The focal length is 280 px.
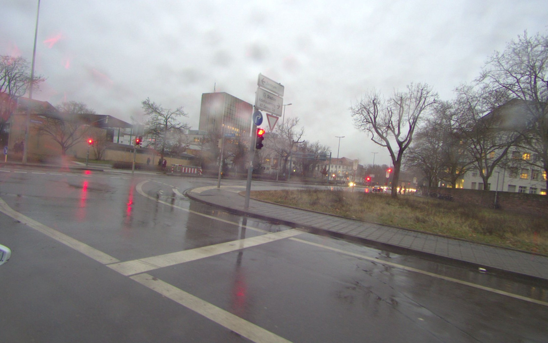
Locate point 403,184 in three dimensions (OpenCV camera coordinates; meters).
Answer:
(23.16, 0.99, 50.82)

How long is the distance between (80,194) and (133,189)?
3511 mm

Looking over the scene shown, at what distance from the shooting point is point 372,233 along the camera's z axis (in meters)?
9.04

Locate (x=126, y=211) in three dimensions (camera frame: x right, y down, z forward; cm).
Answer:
(-437, 91, 828)

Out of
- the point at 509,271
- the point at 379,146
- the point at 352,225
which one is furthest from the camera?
the point at 379,146

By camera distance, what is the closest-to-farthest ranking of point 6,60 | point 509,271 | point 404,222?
point 509,271
point 404,222
point 6,60

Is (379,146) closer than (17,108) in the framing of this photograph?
No

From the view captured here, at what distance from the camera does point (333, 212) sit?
12251 millimetres

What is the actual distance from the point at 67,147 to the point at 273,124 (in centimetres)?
4119

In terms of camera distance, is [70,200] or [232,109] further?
[232,109]

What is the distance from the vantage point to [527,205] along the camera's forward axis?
102 feet

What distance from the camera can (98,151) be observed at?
48255 millimetres

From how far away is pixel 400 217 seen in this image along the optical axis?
12.2 meters

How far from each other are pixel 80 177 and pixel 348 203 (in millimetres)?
14344

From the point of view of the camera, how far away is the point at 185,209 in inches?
389

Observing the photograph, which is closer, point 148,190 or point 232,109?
point 232,109

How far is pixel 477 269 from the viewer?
666 centimetres

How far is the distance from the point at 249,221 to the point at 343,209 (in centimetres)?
558

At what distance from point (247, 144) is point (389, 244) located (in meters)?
6.53

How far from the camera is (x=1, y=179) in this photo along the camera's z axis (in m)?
10.6

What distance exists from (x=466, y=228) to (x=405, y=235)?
11.7 ft

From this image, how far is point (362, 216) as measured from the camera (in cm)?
1151

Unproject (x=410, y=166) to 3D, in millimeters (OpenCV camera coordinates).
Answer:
(29084, -2695, 60531)
